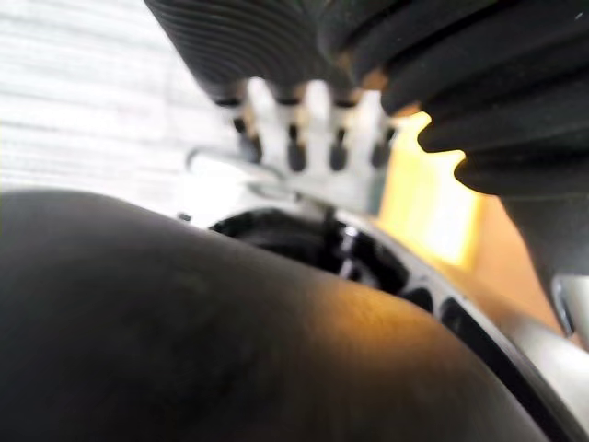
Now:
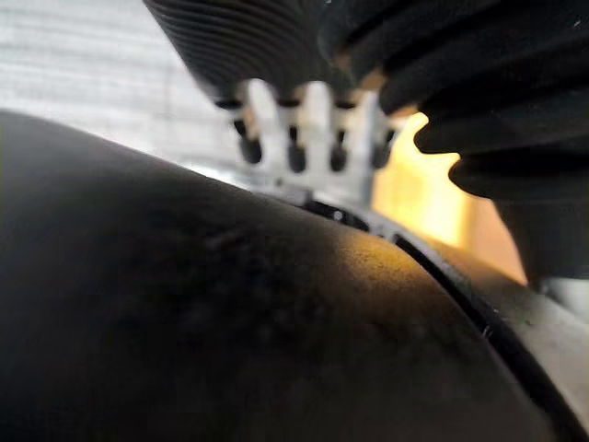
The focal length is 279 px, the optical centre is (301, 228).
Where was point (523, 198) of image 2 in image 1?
on the gripper
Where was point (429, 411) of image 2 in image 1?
on the gripper
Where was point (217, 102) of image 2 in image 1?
on the gripper
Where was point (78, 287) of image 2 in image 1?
on the gripper
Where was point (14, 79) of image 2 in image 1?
[24, 54]
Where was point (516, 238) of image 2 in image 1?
on the gripper
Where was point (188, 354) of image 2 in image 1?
on the gripper
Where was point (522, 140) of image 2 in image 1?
on the gripper
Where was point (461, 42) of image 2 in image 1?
on the gripper
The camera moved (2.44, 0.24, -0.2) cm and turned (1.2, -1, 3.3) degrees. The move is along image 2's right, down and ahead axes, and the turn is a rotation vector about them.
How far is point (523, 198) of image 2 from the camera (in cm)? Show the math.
In image 1: it moves with the camera, so can't triangulate
Estimated depth: about 6.1 cm
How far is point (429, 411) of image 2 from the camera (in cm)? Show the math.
In image 1: it moves with the camera, so can't triangulate
Estimated depth: about 3.5 cm
